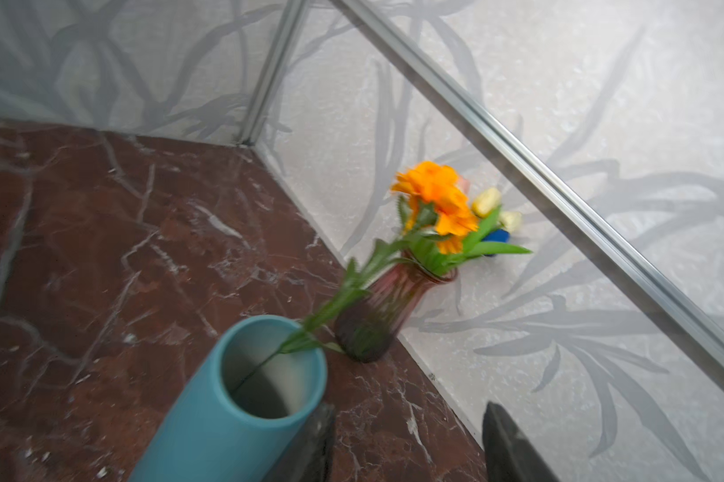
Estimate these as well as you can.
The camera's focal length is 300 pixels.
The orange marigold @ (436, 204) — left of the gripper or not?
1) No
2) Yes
1
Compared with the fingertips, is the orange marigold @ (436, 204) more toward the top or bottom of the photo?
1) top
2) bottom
1
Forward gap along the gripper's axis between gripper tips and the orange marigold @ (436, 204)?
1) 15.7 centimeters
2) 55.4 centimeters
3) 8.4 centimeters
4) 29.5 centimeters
1
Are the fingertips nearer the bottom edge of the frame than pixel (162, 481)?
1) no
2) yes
1
